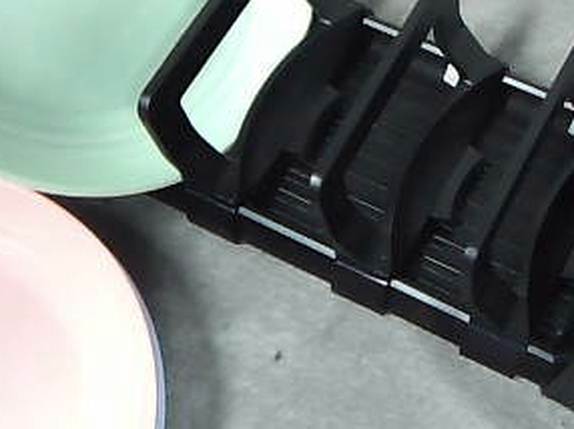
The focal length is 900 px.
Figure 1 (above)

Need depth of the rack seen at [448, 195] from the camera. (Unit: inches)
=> It's roughly 14.0 inches from the lens.
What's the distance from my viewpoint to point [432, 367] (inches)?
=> It's roughly 13.5 inches from the lens.
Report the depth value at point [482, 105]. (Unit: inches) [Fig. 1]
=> Depth: 14.5 inches.
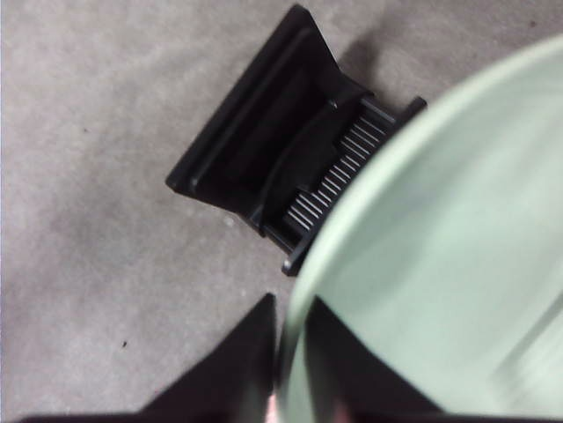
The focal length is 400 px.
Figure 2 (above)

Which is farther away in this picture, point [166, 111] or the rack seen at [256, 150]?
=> I'd go with point [166, 111].
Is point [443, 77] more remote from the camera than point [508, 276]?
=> Yes
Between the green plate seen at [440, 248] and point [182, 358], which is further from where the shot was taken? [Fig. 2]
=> Point [182, 358], by depth.
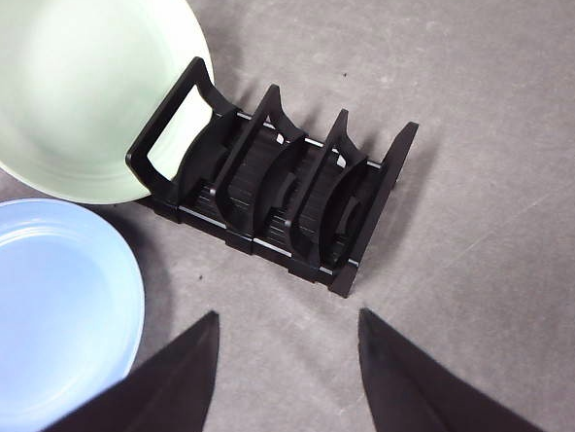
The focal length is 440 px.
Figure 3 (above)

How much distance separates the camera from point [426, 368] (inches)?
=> Roughly 3.4 inches from the viewpoint.
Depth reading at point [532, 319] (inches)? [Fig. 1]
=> 12.7 inches.
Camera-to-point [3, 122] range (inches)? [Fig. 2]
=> Estimated at 14.3 inches.
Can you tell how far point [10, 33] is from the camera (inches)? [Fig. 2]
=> Close to 14.8 inches.
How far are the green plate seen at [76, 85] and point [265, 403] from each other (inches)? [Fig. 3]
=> I get 10.9 inches.
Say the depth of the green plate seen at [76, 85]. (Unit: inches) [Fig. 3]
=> About 13.3 inches from the camera.
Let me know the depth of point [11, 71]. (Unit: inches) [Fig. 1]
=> Depth: 13.7 inches.
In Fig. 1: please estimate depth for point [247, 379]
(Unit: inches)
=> Roughly 13.9 inches.
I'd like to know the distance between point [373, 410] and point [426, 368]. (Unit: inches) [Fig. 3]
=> It's about 1.0 inches.
